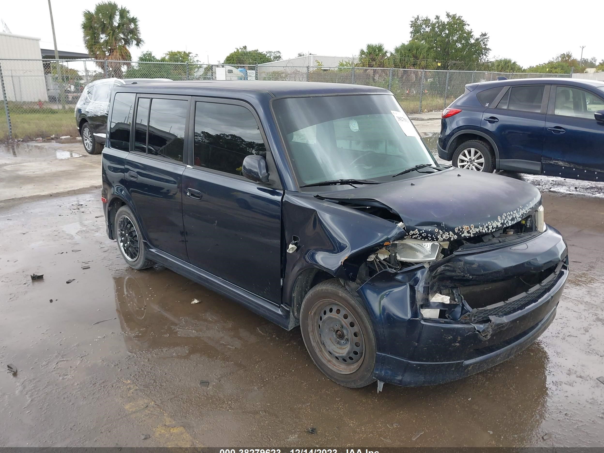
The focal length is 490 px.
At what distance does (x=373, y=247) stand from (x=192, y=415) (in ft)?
5.05

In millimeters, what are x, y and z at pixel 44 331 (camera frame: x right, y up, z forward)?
(-2172, -888, 4103)

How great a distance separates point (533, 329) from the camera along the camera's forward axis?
315 centimetres

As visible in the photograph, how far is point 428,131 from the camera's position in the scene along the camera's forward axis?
16497 millimetres

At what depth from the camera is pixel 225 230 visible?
3792 mm

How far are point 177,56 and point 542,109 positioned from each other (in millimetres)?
35286

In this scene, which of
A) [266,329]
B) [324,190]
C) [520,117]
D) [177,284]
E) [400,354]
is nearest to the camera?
[400,354]

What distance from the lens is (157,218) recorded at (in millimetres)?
4568

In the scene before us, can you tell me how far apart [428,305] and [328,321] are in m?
0.71

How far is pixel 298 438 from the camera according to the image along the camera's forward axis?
2.83m

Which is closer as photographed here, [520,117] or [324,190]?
[324,190]

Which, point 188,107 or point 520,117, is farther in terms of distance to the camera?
point 520,117

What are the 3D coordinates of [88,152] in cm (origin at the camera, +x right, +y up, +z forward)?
(-590, 206, 1346)

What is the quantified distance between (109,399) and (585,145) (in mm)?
7598

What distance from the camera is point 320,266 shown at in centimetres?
304

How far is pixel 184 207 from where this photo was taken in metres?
4.15

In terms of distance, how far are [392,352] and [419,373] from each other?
0.67 feet

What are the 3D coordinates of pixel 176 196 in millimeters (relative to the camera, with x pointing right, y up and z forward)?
(-1087, 257, 4215)

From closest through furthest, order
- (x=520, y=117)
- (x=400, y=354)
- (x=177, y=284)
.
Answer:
(x=400, y=354), (x=177, y=284), (x=520, y=117)

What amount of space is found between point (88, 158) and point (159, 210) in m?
9.22

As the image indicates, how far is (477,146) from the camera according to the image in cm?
874

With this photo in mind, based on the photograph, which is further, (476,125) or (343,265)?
(476,125)

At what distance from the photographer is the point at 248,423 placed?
2.95 metres
